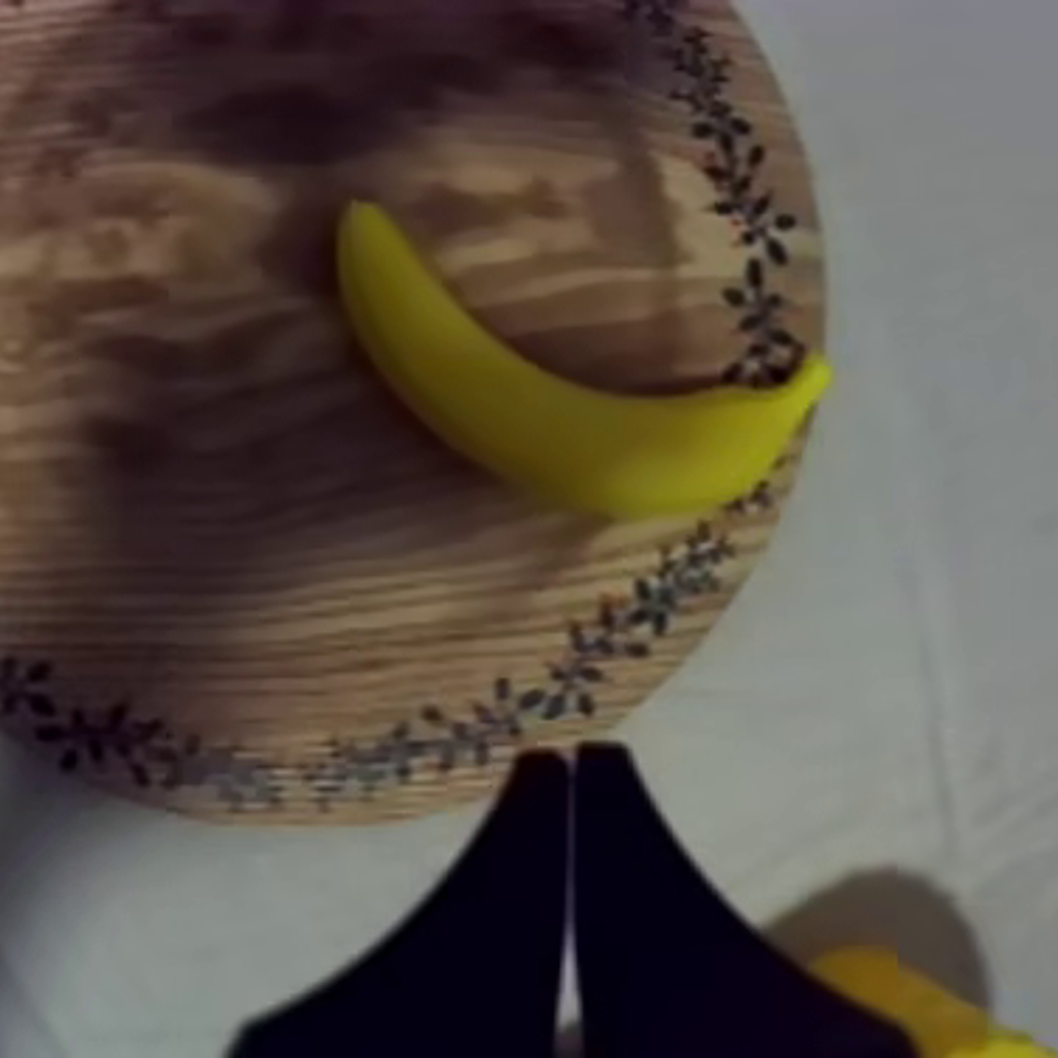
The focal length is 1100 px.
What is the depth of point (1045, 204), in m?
0.356
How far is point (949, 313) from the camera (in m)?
0.353
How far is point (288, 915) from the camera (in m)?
0.323
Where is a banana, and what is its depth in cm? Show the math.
Pixel: (552, 395)
Edges: (347, 318), (781, 456)
Apparent size = sqrt((781 - 347)^2 + (456 - 318)^2) = 455 px
True size: about 12.5 cm
Depth = focal length * true size / apparent size = 1100 * 12.5 / 455 = 30.2 cm
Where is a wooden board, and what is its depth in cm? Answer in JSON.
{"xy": [57, 423], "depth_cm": 27.4}
